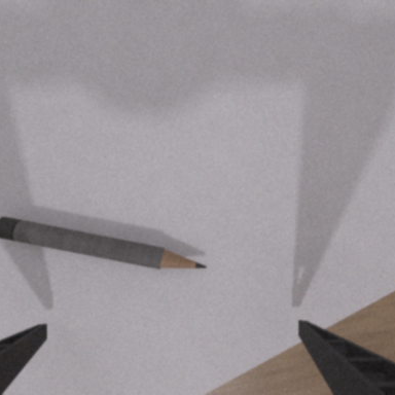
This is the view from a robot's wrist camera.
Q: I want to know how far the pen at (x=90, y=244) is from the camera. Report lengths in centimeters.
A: 12.3 centimeters
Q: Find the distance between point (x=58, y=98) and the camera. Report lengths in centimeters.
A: 13.1 centimeters
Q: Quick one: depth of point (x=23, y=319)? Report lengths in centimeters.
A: 13.3 centimeters
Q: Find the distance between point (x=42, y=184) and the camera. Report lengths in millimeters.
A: 132 millimeters
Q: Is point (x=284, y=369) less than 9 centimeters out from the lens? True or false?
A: false
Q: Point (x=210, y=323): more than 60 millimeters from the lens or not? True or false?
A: true
